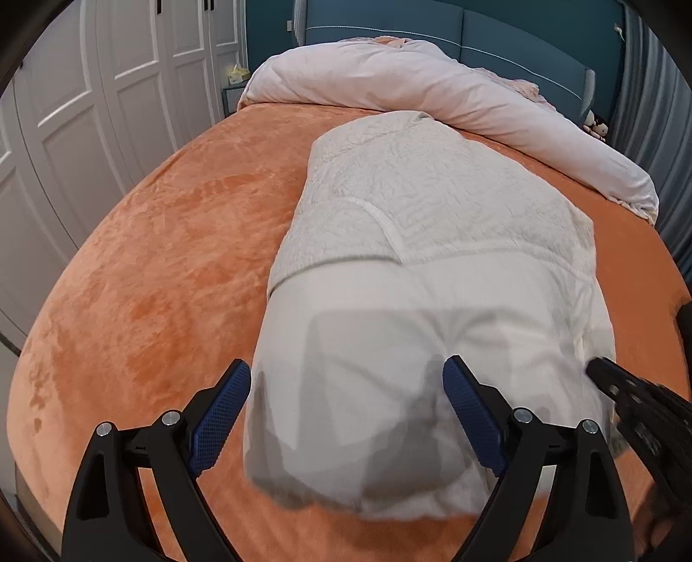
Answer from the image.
(1) Camera distance of the spot at pixel 135,373?
Solution: 7.4 inches
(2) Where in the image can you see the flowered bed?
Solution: There isn't a flowered bed in this view.
(3) Give a pixel on a bed, and its distance along the optical axis in inches.
Solution: 142,267, 10.5 inches
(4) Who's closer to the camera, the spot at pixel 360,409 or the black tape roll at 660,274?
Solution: There isn't a black tape roll in this view.
